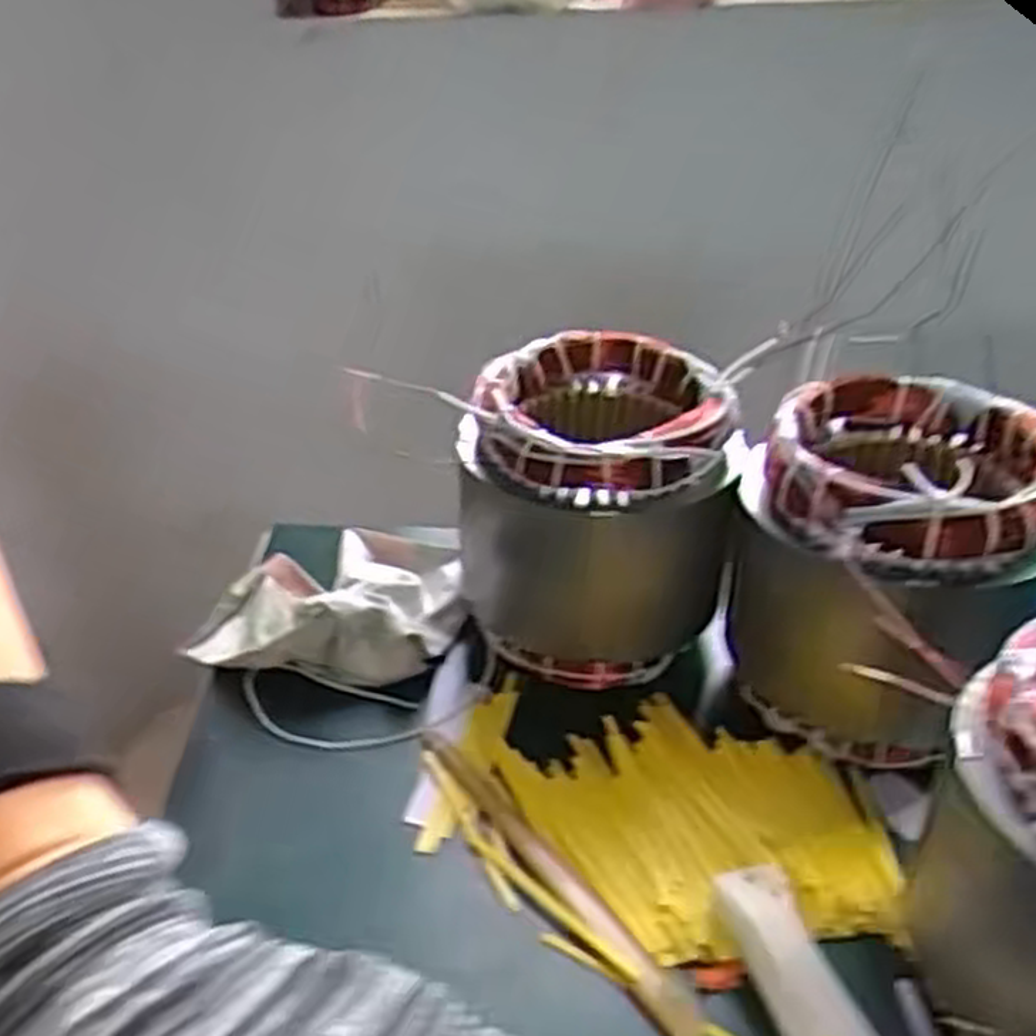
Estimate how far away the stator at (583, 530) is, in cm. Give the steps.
Opposite edges: (599, 330), (599, 688)
Real span: about 21.0 cm
Span in pixels = 688 - 330 = 358 px
Focal length: about 1110 px
Depth = focal length * real span / span in pixels = 1110 * 21.0 / 358 = 65.1 cm
